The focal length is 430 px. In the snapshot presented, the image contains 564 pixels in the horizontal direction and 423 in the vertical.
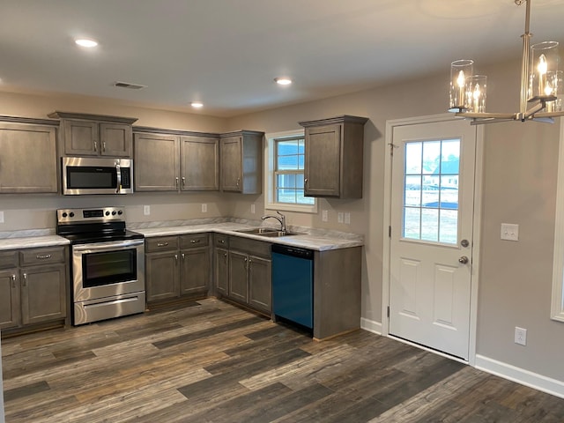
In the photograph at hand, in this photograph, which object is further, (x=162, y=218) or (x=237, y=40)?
(x=162, y=218)

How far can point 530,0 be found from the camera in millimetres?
2172

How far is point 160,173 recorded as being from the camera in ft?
17.8

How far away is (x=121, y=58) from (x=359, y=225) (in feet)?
8.72

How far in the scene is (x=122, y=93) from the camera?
4.57 meters

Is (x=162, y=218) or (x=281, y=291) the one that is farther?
(x=162, y=218)

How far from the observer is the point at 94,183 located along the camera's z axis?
479 centimetres

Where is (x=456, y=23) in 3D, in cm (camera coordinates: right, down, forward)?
(103, -111, 252)

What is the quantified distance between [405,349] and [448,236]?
1104 millimetres

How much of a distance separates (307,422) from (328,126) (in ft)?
8.84

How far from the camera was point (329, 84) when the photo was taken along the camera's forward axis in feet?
13.4

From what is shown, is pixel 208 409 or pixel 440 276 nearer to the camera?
pixel 208 409

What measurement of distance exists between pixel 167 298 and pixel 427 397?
10.5ft

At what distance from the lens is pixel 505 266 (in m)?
3.29

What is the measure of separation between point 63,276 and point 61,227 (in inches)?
27.1

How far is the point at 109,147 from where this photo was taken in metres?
4.84

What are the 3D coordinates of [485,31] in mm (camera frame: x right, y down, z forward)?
(1252, -1111, 2629)

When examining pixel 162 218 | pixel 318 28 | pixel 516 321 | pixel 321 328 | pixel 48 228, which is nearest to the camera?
pixel 318 28

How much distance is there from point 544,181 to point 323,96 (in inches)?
93.7

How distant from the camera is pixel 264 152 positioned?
5.60 metres

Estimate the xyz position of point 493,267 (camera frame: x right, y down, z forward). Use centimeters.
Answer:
(166, 44, 336)

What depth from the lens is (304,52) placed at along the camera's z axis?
3.09 metres

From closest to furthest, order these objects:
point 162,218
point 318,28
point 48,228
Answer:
1. point 318,28
2. point 48,228
3. point 162,218
